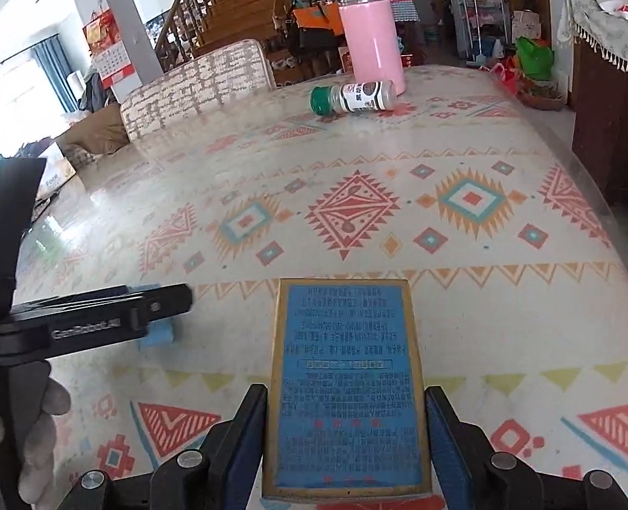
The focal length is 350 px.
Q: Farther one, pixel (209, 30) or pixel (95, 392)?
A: Pixel (209, 30).
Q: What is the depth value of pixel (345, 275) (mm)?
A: Approx. 216 millimeters.
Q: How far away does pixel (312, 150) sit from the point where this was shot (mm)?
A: Approx. 363 millimeters.
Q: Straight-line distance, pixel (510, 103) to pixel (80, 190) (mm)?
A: Approx. 814 millimeters.
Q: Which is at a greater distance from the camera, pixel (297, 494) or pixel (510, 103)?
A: Pixel (510, 103).
